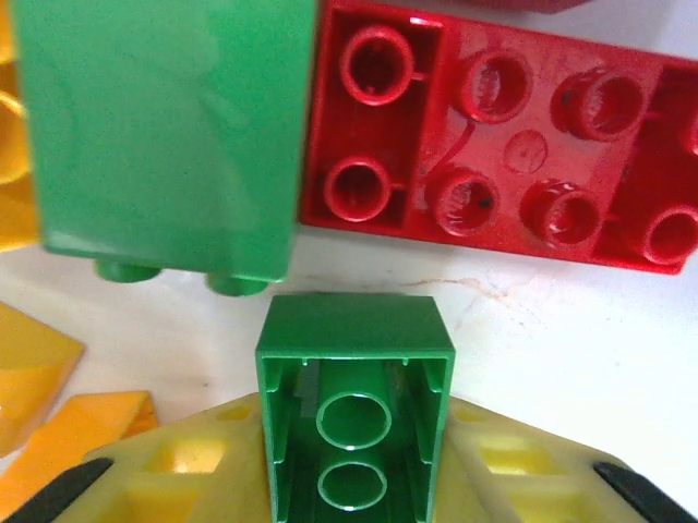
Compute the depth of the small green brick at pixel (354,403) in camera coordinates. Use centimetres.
8
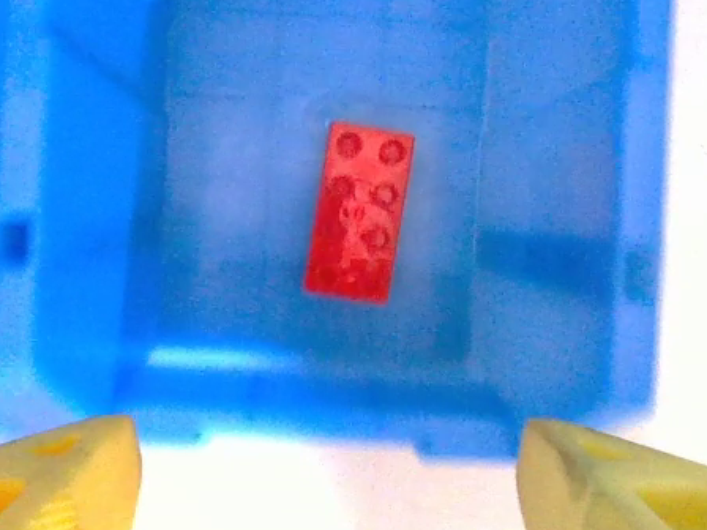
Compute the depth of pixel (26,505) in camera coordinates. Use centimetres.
7
